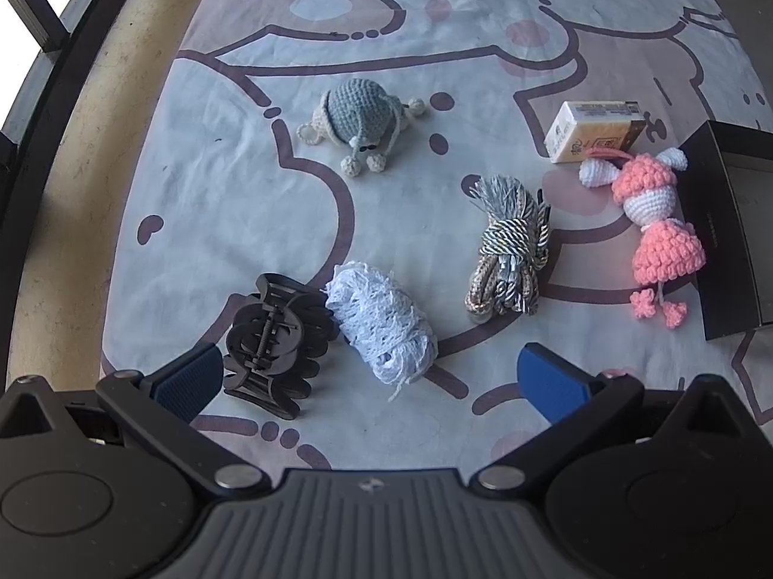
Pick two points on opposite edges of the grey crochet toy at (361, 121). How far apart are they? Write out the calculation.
Real span ≈ 7.0 cm
Edges: (323, 93), (394, 145)
Apparent span = √((394 − 323)² + (145 − 93)²) = 88 px
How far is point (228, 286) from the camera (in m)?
0.314
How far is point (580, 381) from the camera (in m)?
0.098
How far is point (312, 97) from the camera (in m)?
0.370
